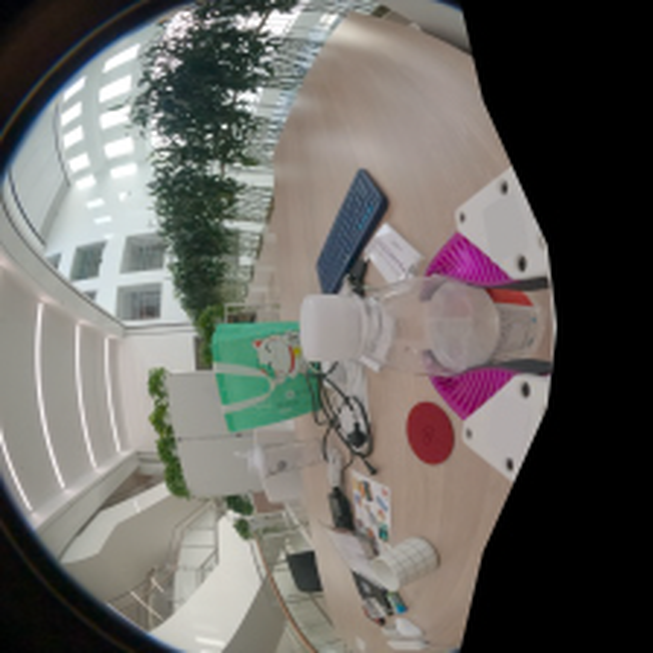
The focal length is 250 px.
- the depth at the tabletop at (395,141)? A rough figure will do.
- 30 centimeters
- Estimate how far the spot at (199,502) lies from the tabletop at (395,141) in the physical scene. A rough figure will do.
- 706 centimeters
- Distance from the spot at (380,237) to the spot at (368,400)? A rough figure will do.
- 27 centimeters
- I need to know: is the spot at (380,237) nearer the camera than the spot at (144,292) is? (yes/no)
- Yes
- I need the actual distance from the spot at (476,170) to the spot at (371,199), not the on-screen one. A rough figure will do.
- 20 centimeters
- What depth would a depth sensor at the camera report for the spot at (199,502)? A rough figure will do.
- 451 centimeters
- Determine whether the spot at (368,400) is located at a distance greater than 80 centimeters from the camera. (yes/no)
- No
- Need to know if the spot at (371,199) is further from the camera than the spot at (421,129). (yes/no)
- Yes
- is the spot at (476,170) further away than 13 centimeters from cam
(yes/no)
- Yes
